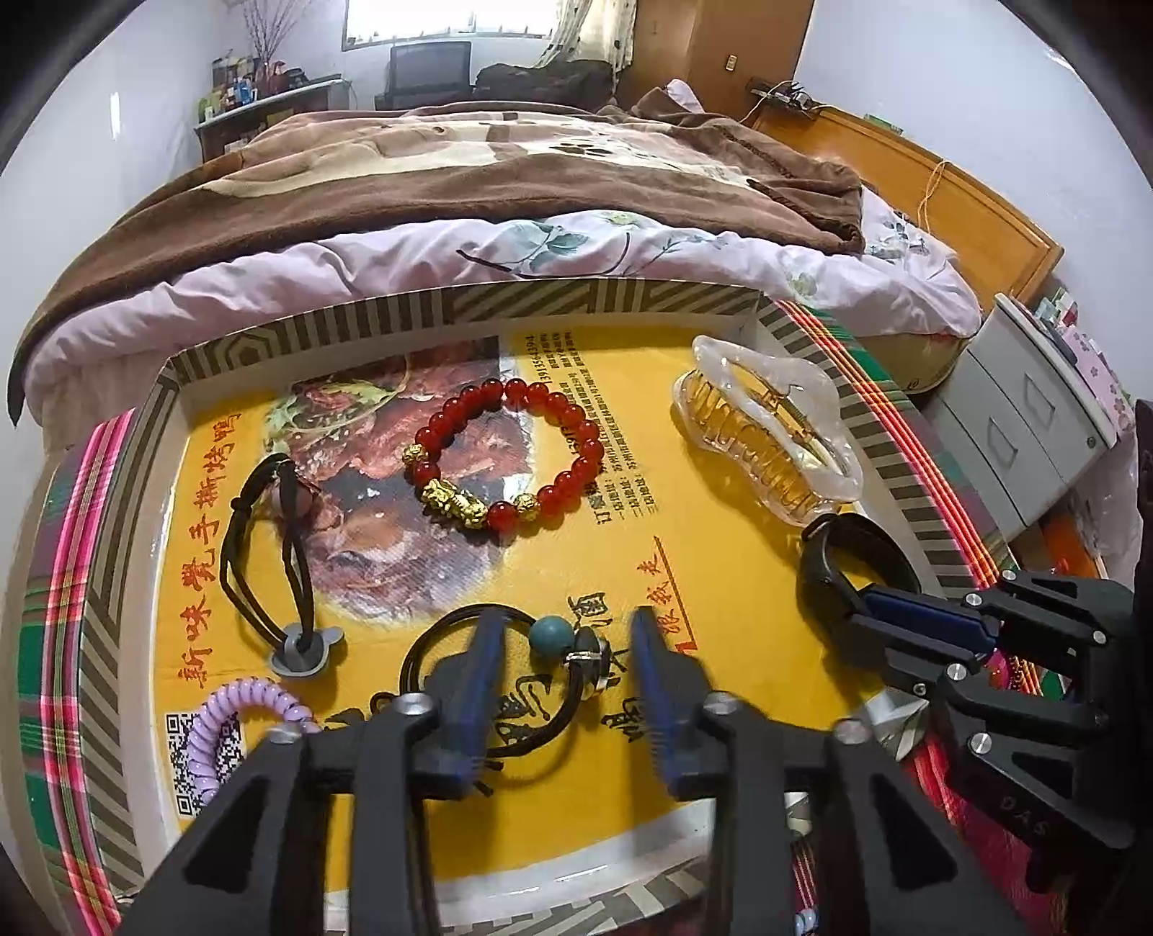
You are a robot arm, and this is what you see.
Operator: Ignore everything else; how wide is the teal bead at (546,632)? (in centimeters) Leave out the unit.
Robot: 1.3
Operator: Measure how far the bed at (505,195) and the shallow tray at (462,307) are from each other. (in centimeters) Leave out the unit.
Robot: 41.4
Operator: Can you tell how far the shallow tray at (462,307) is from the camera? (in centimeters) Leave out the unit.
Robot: 19.0
